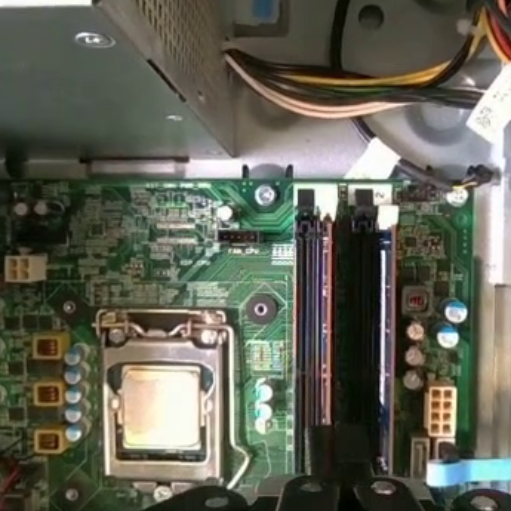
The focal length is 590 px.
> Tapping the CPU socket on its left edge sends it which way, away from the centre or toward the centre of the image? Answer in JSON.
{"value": "toward the centre"}
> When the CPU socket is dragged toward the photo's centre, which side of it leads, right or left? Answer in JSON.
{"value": "right"}
